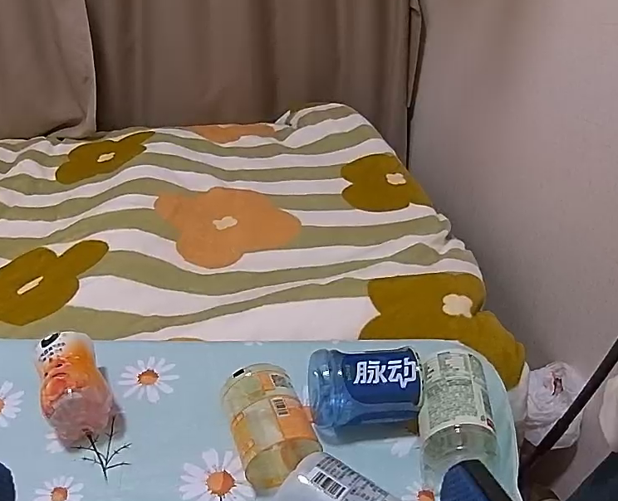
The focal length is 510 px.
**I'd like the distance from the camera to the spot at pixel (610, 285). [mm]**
Close to 733 mm.

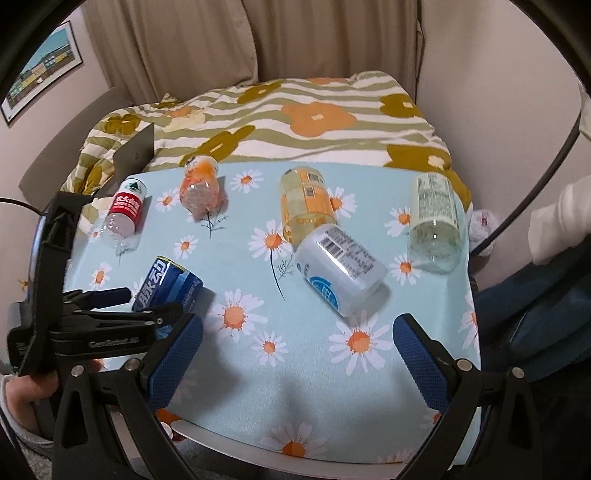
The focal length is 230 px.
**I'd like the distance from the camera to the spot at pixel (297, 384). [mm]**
Close to 193 mm.

